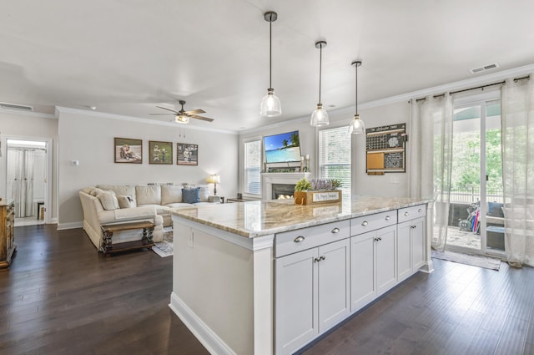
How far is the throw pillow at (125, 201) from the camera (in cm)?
460.9
